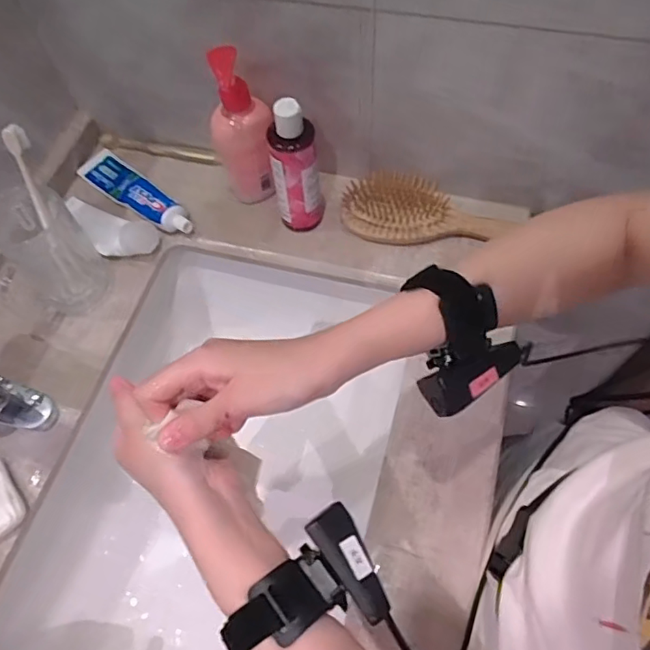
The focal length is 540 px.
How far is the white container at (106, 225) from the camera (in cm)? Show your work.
Edges: (65, 205), (160, 237)
Physical size: about 12.2 cm
Apparent size = sqrt((160 - 65)^2 + (237 - 205)^2) = 100 px
Distance from the camera = focal length * physical size / apparent size = 540 * 12.2 / 100 = 65.9 cm
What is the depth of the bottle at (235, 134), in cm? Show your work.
Edges: (235, 47), (241, 202)
Physical size: about 17.4 cm
Apparent size = sqrt((241 - 235)^2 + (202 - 47)^2) = 155 px
Distance from the camera = focal length * physical size / apparent size = 540 * 17.4 / 155 = 60.6 cm
